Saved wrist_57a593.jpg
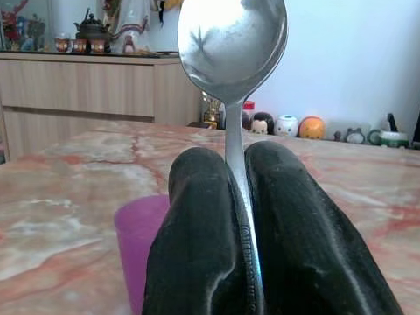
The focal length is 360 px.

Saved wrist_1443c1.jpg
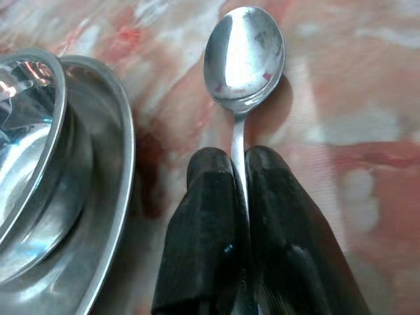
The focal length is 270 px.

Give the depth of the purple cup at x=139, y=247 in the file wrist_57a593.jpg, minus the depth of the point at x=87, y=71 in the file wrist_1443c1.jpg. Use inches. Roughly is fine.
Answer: 3 inches
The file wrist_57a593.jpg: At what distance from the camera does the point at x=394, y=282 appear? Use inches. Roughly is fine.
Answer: roughly 13 inches
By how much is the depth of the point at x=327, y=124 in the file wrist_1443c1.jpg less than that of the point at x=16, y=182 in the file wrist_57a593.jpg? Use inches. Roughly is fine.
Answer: 16 inches
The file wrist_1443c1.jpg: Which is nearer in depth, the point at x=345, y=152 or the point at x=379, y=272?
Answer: the point at x=379, y=272
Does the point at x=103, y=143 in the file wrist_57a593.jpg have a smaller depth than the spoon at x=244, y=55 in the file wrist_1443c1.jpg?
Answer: no
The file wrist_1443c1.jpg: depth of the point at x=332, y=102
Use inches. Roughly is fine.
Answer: roughly 5 inches
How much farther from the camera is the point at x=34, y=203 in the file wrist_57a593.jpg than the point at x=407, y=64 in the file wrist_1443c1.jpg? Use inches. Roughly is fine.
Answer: 13 inches
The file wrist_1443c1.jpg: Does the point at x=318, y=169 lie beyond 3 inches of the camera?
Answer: yes
